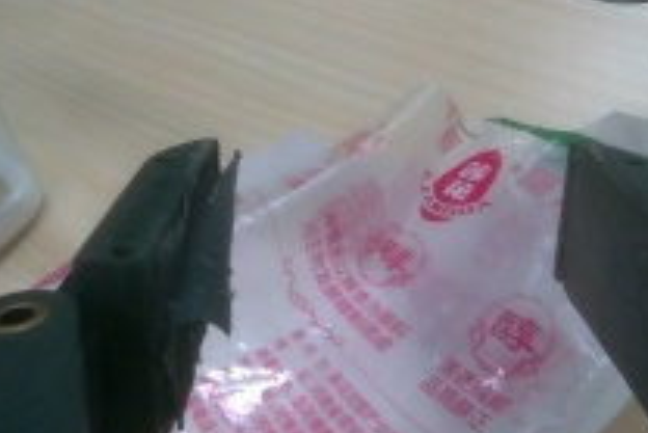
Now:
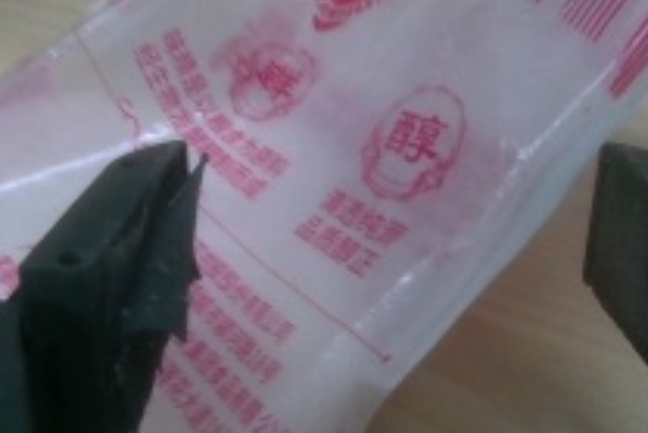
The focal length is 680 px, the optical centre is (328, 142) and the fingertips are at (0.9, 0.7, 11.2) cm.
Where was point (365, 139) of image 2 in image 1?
[472, 323]
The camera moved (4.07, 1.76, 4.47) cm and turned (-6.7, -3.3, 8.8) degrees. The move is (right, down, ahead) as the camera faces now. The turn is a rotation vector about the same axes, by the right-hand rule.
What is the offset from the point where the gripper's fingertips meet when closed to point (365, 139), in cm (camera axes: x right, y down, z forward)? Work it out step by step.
Same point in image 1: (472, 323)
Lens distortion: small
With the camera's turn undone = (472, 323) rotated by (6.7, 3.3, -8.8) degrees = (530, 216)
Shift in x = 530 − 365 = 165 px
Pixels from centre = 530 − 328 = 202 px
Depth = (focal length × move right − pixels from centre × move ahead) / shift = (680 × 4.07 − 202 × 4.47) / 165 = (2767.6 − 902.94) / 165 = 1864.66 / 165 = 11.3 cm
Right of the camera = (x − centre x) × depth / focal length = (365 − 328) × 11.3 / 680 = 0.6 cm
Down from the camera = (y − centre y) × depth / focal length = (139 − 142) × 11.3 / 680 = 0.0 cm
Offset = (right, down, depth) − fingertips = (0.6, 0.0, 11.3) − (0.9, 0.7, 11.2) = (-0.3, -0.7, 0.1) cm
Would the fingertips close on that exact spot? yes
